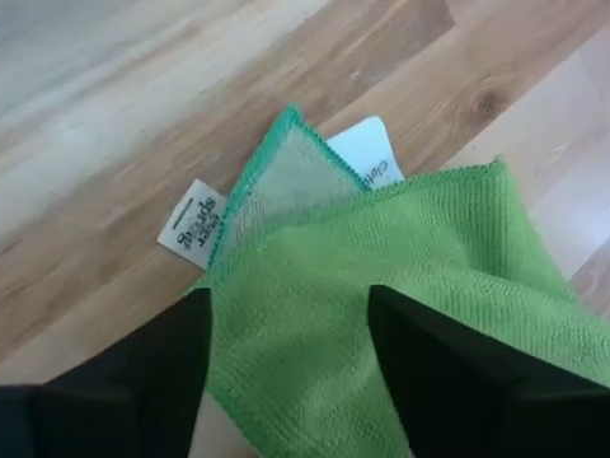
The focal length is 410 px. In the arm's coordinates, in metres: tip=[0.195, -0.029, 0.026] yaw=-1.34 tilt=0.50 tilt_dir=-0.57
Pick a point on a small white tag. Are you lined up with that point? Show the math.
Small white tag: at (188, 234)
Spot straight below the gripper: (266, 296)
Error right in the image ≈ -0.018 m
Error up in the image ≈ 0.019 m
Image right, in the arm's axes = (cos(yaw), sin(yaw)) = (cos(-1.34), sin(-1.34)) = (0.229, -0.973)
Image up, in the arm's axes = (-sin(yaw), cos(yaw)) = (0.973, 0.229)
Move = error right * image right + error up * image up = -0.018 * (0.229, -0.973) + 0.019 * (0.973, 0.229) = (0.014, 0.022) m
Goal = tip + move = (0.195, -0.029) + (0.014, 0.022) = (0.209, -0.007) m
Length of the move = sqrt(0.014^2 + 0.022^2) = 0.026 m
Lined up (within 0.02 m)? 0.026 >= 0.02, so no
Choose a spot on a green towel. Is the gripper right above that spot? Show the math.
Green towel: at (431, 235)
Spot straight below the gripper: (266, 296)
Error right in the image ≈ 0.069 m
Error up in the image ≈ 0.018 m
Image right, in the arm's axes = (cos(yaw), sin(yaw)) = (cos(-1.34), sin(-1.34)) = (0.229, -0.973)
Image up, in the arm's axes = (-sin(yaw), cos(yaw)) = (0.973, 0.229)
Move = error right * image right + error up * image up = 0.069 * (0.229, -0.973) + 0.018 * (0.973, 0.229) = (0.033, -0.063) m
Goal = tip + move = (0.195, -0.029) + (0.033, -0.063) = (0.228, -0.092) m
Length of the move = sqrt(0.033^2 + (-0.063)^2) = 0.071 m
Lined up (within 0.02 m)? 0.071 >= 0.02, so no
